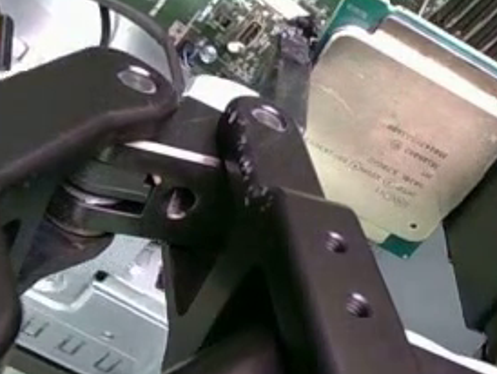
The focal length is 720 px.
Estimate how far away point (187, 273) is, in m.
0.116
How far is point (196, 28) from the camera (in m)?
0.327
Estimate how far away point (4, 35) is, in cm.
29.4
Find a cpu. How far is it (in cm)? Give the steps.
Pixel: (401, 118)
Opposite edges: (310, 74), (478, 178)
Size in pixels = √((478 − 310)² + (178 − 74)²) = 198 px
Actual size ≈ 4.1 cm
Distance from the camera = focal length × actual size ÷ size in pixels = 720 × 4.1 ÷ 198 = 14.9 cm
